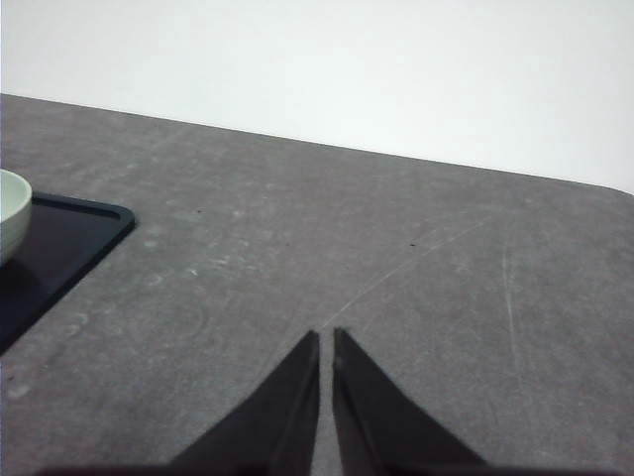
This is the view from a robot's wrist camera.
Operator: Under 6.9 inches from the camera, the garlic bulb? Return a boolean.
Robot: I'd need a view that shows the garlic bulb, and this one doesn't.
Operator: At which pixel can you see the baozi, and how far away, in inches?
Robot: I can't tell, because I don't see any baozi.
Operator: Tell me the depth offset from the surface at (17, 405) to the tray at (58, 248).
Robot: 4.9 inches
Operator: Tell me the distance from the viewpoint to the surface at (40, 431).
Robot: 9.2 inches
